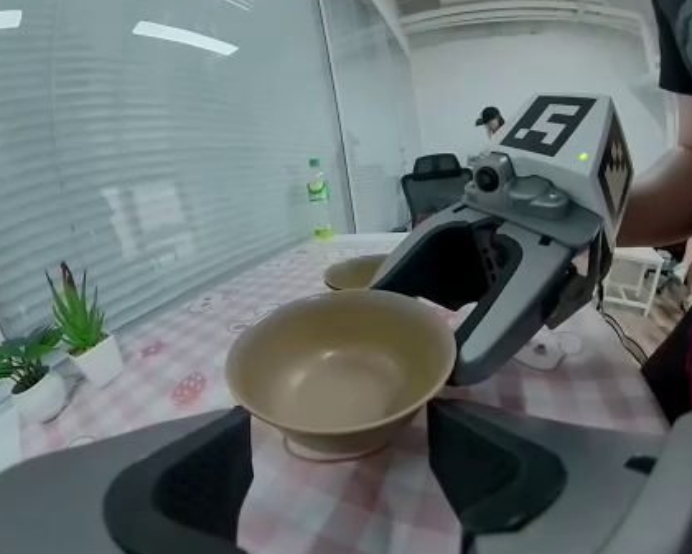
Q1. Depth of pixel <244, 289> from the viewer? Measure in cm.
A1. About 43.4 centimeters.

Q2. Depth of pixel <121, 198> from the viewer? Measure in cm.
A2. About 31.8 centimeters.

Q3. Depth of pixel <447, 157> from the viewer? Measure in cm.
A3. About 160.9 centimeters.

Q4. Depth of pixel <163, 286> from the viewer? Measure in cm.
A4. About 40.3 centimeters.

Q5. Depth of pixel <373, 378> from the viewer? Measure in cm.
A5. About 11.7 centimeters.

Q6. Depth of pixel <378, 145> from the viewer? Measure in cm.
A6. About 134.0 centimeters.

